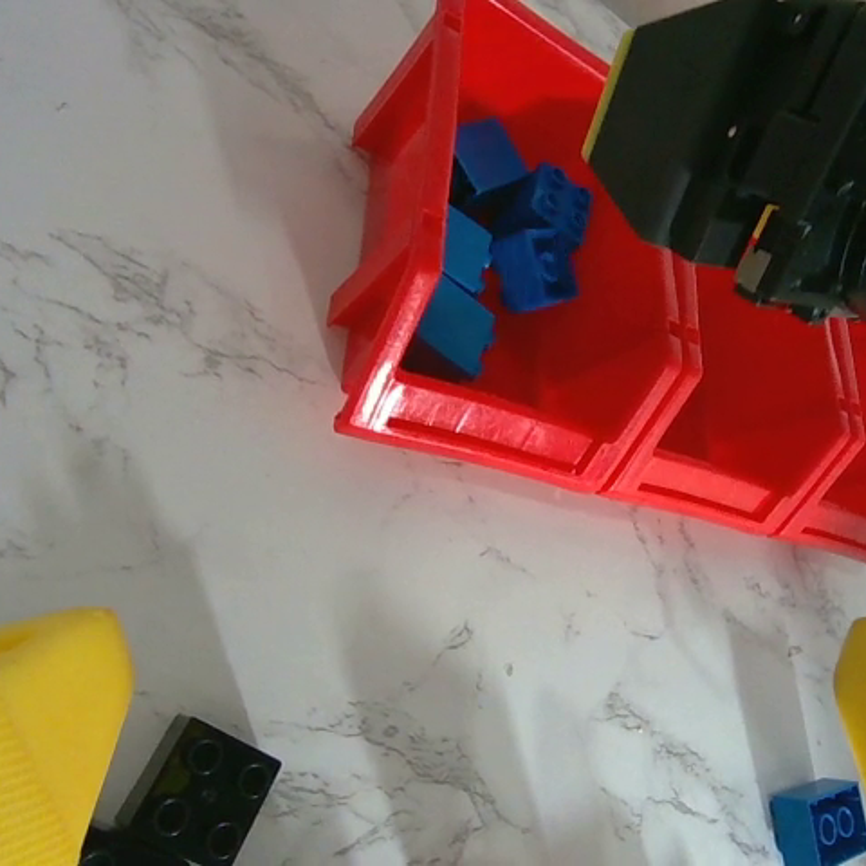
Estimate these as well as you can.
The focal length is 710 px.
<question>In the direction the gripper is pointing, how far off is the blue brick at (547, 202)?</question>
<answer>0.253 m</answer>
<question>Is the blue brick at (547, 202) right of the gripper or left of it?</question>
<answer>Right</answer>
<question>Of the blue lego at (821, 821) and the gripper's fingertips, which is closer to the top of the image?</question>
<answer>The gripper's fingertips</answer>
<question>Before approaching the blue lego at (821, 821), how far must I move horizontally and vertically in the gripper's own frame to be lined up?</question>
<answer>0.164 m to the right, 0.258 m down</answer>
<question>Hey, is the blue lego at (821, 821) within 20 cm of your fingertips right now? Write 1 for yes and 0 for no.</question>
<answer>0</answer>
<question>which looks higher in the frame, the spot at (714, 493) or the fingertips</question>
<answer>The spot at (714, 493)</answer>
